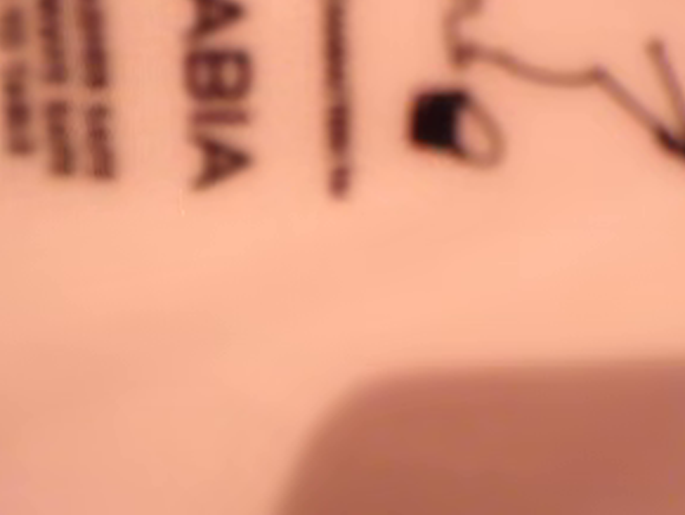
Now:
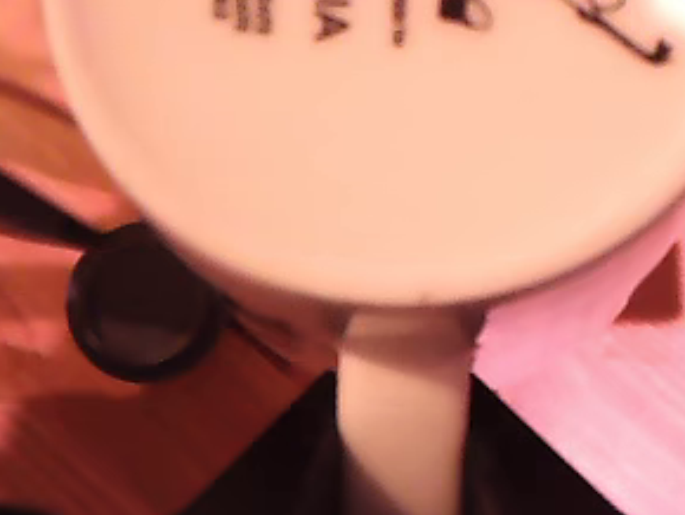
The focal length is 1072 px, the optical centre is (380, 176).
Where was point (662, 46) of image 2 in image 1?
moved
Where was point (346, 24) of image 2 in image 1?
moved
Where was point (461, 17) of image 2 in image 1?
moved
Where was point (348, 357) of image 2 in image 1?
moved
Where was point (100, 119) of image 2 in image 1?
moved
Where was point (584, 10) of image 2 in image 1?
moved
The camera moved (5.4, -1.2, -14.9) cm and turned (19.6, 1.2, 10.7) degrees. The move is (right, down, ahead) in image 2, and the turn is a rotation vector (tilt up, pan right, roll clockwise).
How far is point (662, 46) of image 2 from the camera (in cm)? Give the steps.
Match in image 1: it moved, so can't triangulate
Depth by eye ≈ 8.6 cm
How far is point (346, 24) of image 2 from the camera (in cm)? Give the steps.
Match in image 1: it moved, so can't triangulate
Depth by eye ≈ 8.9 cm
